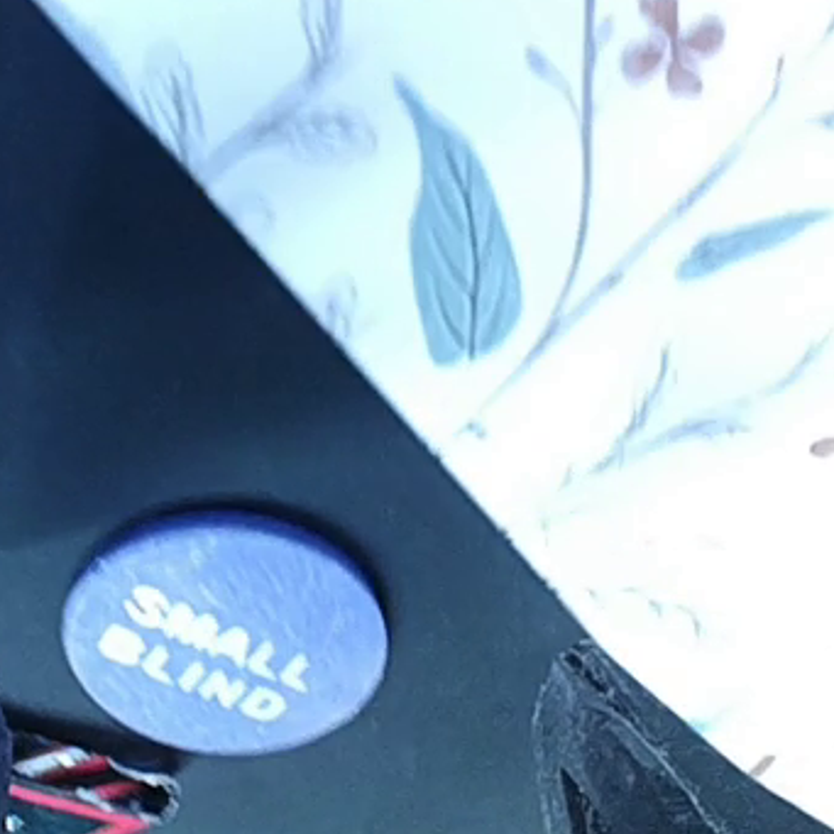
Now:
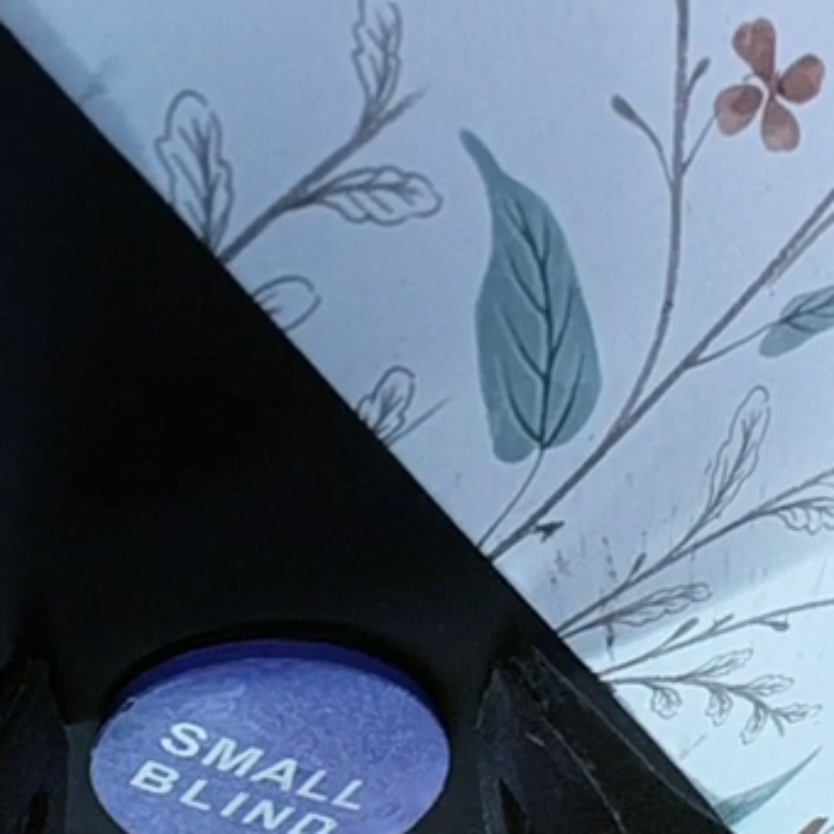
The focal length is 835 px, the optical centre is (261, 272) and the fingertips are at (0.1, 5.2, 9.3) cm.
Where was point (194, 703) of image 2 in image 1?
[155, 567]
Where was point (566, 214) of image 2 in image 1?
[486, 150]
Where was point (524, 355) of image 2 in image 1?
[452, 273]
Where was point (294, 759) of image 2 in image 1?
[245, 631]
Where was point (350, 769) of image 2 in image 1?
[296, 645]
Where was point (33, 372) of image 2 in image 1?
[38, 276]
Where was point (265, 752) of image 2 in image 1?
[218, 621]
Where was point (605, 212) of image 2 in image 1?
[521, 148]
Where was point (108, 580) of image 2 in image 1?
[95, 459]
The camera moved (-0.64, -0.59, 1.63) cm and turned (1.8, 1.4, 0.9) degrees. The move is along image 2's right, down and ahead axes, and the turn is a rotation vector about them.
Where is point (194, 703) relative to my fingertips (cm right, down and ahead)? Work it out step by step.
Match in image 1: (155, 567)
Lens distortion: too large to triangulate
Depth ≈ 8.9 cm
Right of the camera ≈ -0.8 cm
Down from the camera ≈ 5.1 cm
Offset = (right, down, depth) − fingertips = (-0.8, 5.1, 8.9) − (0.1, 5.2, 9.3) = (-0.9, -0.1, -0.4) cm
Between the fingers? yes
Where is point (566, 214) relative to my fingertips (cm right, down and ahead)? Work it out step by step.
Match in image 1: (486, 150)
Lens distortion: small
Corrected for the turn = (486, 150) rotated by (-1.8, -1.4, -0.9) degrees = (462, 174)
Shift in x = 462 − 566 = -104 px
Pixels from centre = 462 − 261 = 201 px
Depth = (focal length × move right − pixels from centre × move ahead) / shift = (835 × (-0.64) − 201 × 1.63) / (-104) = (-534.4 − 327.63) / (-104) = -862.03 / (-104) = 8.3 cm
Right of the camera ≈ 3.2 cm
Down from the camera ≈ -0.6 cm
Offset = (right, down, depth) − fingertips = (3.2, -0.6, 8.3) − (0.1, 5.2, 9.3) = (3.1, -5.8, -1.0) cm
Between the fingers? no
